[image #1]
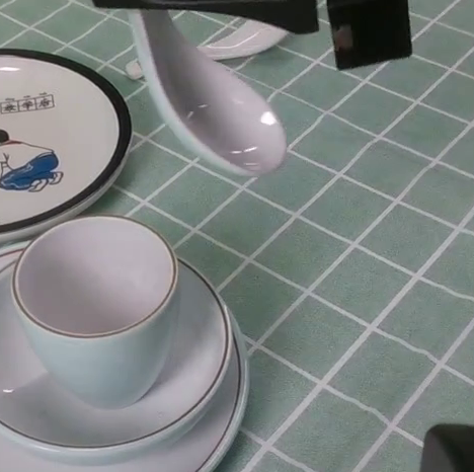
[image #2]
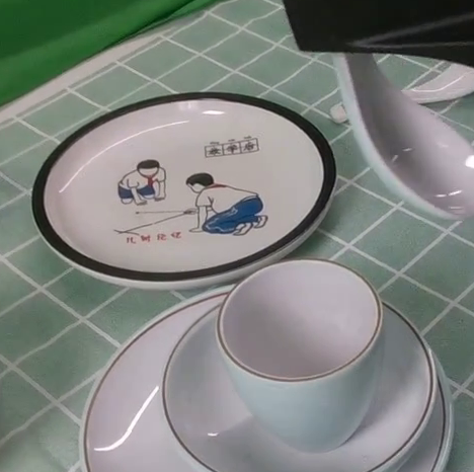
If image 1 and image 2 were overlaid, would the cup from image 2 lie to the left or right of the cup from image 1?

Right

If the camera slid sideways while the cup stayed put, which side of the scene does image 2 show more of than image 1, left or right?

Left

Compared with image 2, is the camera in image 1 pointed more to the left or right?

Right

